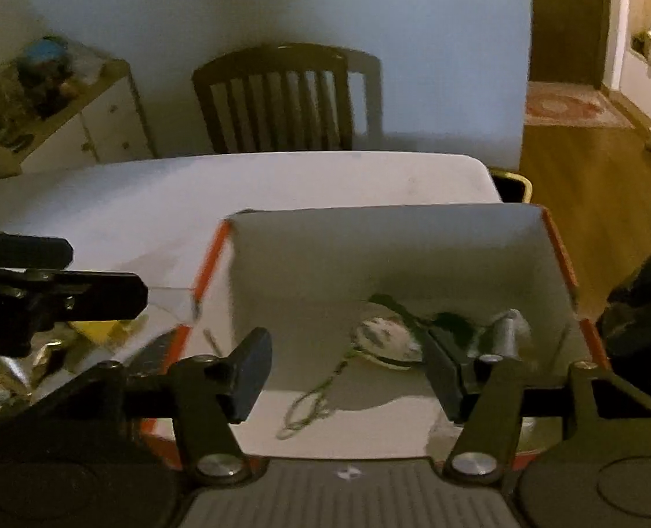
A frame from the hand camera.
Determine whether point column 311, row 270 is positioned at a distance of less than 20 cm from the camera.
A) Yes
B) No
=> B
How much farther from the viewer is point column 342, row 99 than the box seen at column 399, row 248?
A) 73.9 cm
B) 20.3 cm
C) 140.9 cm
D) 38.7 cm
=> A
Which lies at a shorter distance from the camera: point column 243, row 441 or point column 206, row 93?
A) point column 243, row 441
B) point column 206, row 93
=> A
